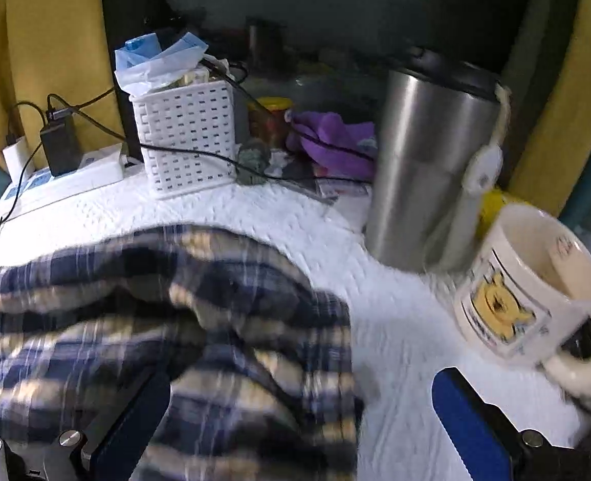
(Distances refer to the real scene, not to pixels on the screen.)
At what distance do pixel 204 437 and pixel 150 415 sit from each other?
4.7 cm

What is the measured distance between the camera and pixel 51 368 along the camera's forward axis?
122mm

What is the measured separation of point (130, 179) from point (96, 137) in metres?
0.087

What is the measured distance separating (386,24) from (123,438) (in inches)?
19.56

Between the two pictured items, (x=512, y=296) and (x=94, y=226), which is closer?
(x=512, y=296)

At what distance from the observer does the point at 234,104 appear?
28.3 cm

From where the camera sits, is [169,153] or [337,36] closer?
[169,153]

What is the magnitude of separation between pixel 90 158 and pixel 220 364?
1.123ft

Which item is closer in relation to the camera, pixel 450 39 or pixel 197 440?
pixel 197 440

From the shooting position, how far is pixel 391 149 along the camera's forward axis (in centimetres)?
19.2

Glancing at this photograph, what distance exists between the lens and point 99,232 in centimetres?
26.6

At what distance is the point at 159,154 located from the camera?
10.81 inches

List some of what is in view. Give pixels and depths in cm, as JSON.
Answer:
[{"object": "pants", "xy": [100, 340], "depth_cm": 14.0}, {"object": "white basket", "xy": [187, 140], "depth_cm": 27.6}, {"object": "bear mug", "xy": [524, 289], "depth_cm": 14.3}, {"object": "steel tumbler", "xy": [432, 171], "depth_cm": 17.7}]

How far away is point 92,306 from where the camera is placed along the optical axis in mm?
144

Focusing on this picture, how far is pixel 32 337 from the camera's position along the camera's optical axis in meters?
0.136

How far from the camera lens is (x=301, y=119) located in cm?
36.1

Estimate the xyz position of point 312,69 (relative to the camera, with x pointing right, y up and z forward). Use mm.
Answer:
(21, 232, 385)

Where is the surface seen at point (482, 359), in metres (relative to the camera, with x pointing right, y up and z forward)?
(0.131, -0.079, 0.181)
